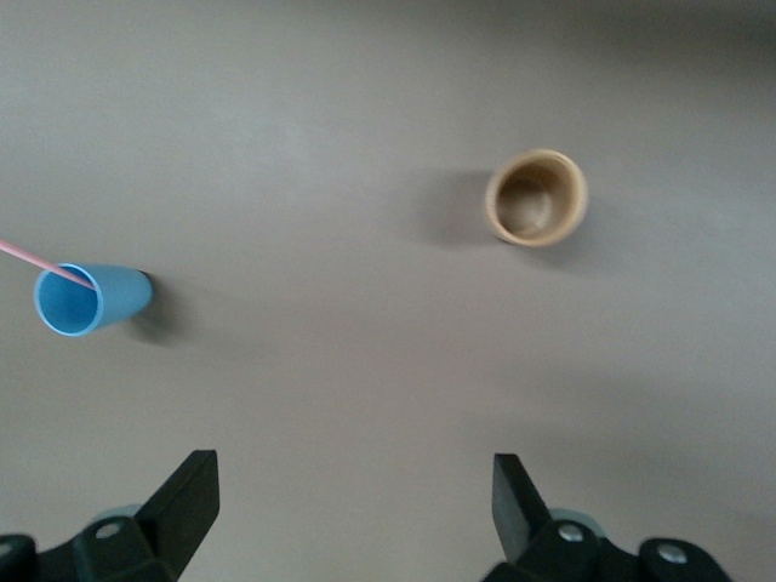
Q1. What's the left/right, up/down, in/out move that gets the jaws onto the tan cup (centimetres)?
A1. 17.2 cm to the right / 12.5 cm up / 35.7 cm forward

